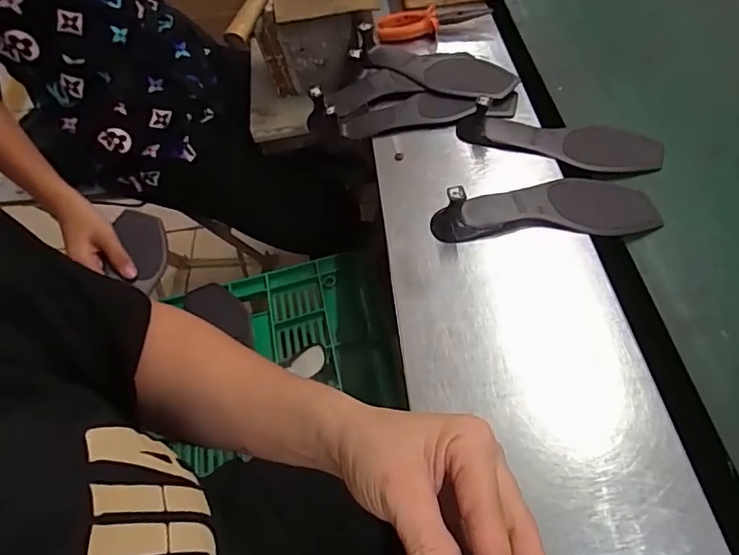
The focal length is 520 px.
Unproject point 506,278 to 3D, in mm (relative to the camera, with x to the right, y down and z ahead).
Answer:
(130, 1, 475)

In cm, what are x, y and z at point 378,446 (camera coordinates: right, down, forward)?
(0.7, 8.5, 26.5)

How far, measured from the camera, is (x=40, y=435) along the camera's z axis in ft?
0.73

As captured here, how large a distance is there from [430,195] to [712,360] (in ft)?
1.03

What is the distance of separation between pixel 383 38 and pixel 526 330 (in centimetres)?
50.8

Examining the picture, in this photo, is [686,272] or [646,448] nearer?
[646,448]

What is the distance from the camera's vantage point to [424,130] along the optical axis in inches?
24.49

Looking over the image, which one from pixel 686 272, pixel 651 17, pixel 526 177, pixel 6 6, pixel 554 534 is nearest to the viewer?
pixel 554 534

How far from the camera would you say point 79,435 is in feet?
0.78

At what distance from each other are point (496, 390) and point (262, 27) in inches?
26.08

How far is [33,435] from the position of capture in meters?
0.22

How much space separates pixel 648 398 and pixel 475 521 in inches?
9.59

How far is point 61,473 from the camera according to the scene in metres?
0.22

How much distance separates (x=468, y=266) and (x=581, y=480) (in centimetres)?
21.4

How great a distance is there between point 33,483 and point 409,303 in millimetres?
322

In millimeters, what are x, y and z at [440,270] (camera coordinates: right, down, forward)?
(72, -7, 502)

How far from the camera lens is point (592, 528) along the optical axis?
1.134ft

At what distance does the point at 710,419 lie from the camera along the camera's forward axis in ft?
1.29

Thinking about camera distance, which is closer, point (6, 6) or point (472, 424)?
point (472, 424)

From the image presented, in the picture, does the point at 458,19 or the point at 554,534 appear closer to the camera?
the point at 554,534

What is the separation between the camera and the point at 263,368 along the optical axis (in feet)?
1.17

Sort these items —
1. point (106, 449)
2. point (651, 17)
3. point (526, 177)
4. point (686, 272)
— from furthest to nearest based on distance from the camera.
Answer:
point (651, 17) > point (526, 177) > point (686, 272) > point (106, 449)

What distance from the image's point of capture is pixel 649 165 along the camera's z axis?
1.816 feet
